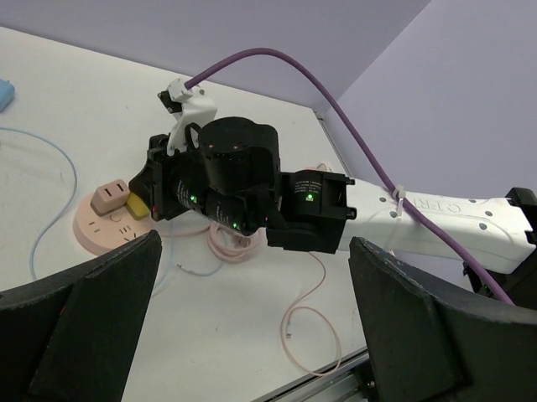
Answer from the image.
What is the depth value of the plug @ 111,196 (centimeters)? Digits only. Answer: 43.6
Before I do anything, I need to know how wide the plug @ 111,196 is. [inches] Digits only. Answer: 1.4
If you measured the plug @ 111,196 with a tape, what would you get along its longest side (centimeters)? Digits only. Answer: 5.4
